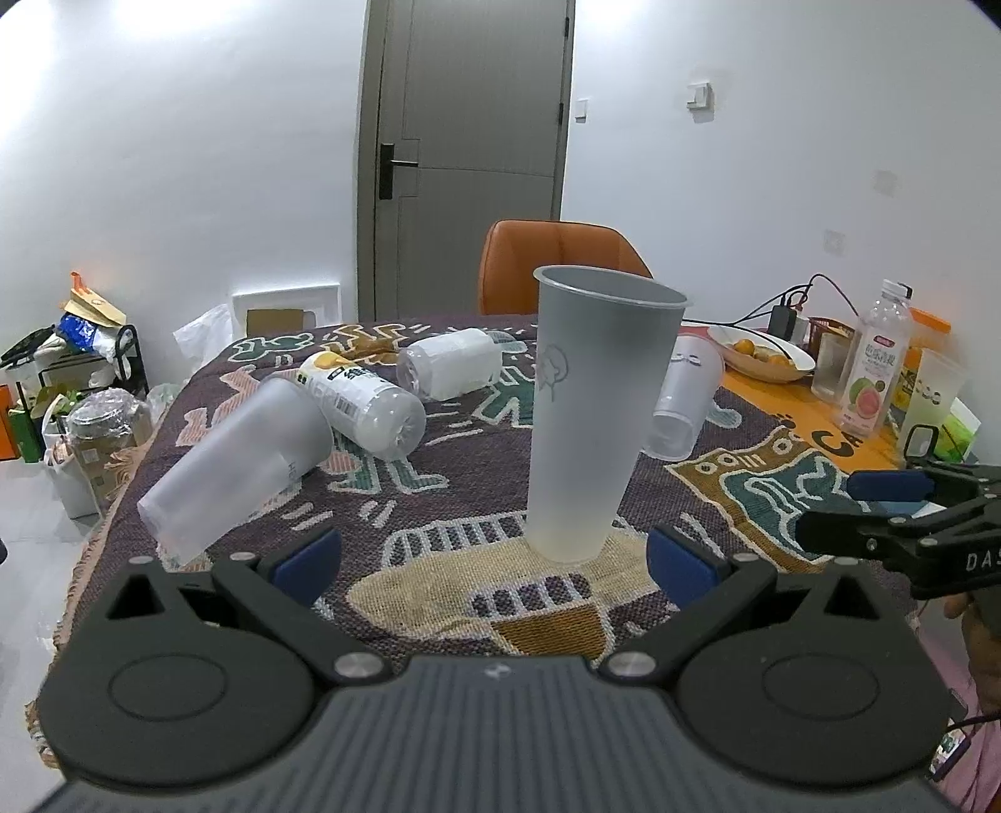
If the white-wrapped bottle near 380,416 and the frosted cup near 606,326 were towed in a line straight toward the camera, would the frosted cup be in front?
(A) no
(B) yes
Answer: (B) yes
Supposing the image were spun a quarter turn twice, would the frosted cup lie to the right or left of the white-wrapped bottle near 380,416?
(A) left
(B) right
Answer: (A) left
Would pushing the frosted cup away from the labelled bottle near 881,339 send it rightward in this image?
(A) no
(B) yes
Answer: (A) no
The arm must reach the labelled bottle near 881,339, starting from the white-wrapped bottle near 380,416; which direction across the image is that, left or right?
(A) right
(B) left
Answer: (A) right
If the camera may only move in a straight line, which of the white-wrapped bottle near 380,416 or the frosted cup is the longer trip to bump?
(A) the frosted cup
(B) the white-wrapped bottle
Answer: (B) the white-wrapped bottle
